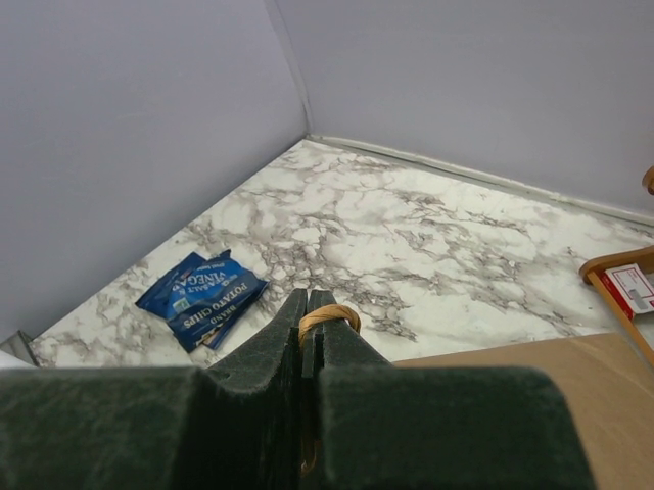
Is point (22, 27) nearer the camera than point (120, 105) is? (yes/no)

Yes

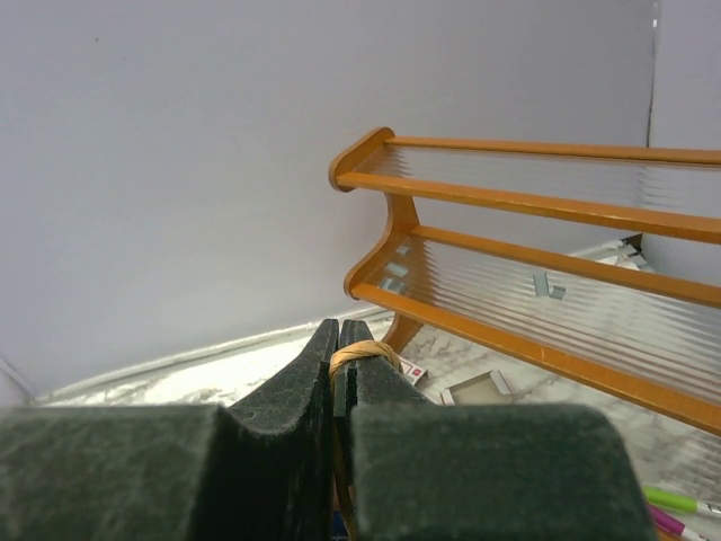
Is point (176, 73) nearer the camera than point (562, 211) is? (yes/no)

No

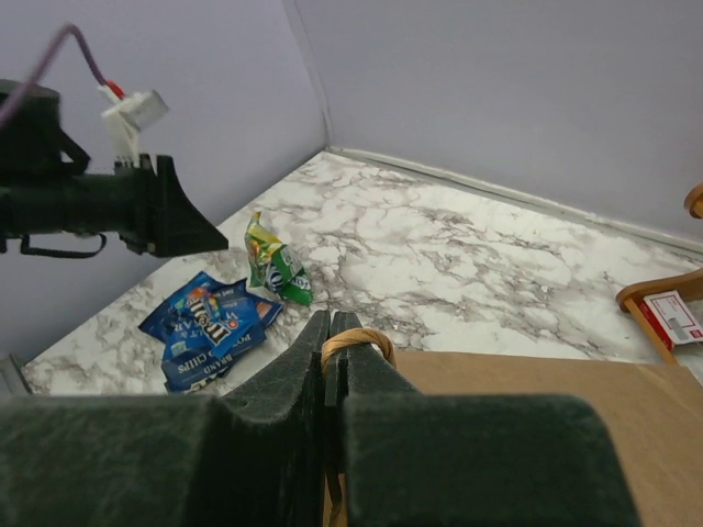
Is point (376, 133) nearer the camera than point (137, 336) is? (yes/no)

No

